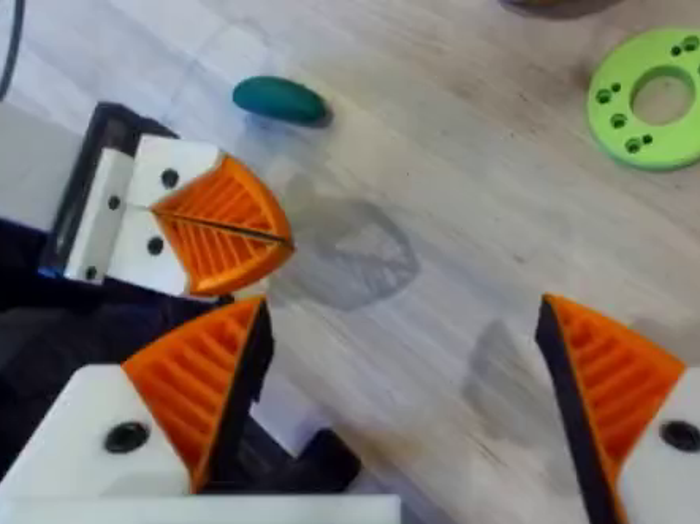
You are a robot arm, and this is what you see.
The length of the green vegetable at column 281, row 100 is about 8.4 cm.
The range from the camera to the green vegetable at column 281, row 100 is 46.1 cm.
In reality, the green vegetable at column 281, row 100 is 3.3 cm wide.
